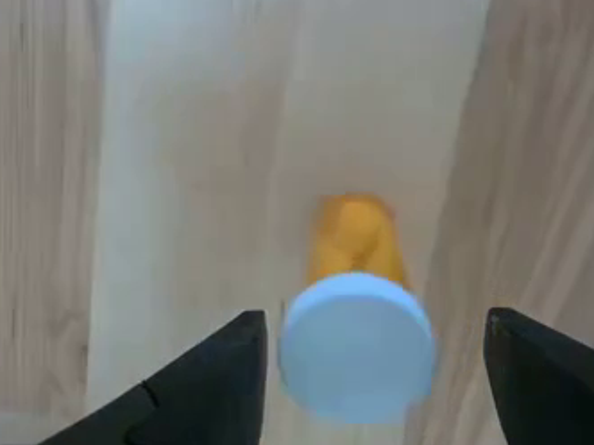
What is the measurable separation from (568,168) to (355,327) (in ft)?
0.27

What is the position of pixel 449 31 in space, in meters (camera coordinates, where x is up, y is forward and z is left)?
(0.045, 0.134, -0.036)

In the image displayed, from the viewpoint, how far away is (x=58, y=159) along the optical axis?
0.497 ft

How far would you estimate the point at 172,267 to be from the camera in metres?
0.16

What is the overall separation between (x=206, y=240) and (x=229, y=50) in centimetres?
4.9

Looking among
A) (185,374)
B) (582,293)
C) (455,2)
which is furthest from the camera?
(582,293)

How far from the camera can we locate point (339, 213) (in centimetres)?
14.6

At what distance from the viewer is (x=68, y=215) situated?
156mm

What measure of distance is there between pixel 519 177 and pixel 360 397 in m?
0.08

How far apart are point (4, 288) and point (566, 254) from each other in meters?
0.15

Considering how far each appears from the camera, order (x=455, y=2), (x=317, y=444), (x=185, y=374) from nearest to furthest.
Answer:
(x=185, y=374), (x=455, y=2), (x=317, y=444)

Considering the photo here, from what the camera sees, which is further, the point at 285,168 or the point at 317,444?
the point at 317,444

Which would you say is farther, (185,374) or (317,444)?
(317,444)

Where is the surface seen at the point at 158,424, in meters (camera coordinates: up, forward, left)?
(-0.022, 0.064, 0.015)

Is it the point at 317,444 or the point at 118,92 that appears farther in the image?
the point at 317,444

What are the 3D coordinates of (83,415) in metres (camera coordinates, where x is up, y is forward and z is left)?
(-0.059, 0.178, 0.065)

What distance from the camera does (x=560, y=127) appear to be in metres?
0.14

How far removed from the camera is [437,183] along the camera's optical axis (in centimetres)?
14.6

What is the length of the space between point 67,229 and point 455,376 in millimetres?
116

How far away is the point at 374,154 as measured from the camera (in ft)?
0.48

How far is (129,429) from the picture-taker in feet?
0.21

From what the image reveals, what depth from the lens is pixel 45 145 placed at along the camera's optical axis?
0.15 meters

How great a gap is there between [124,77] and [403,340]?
0.09m
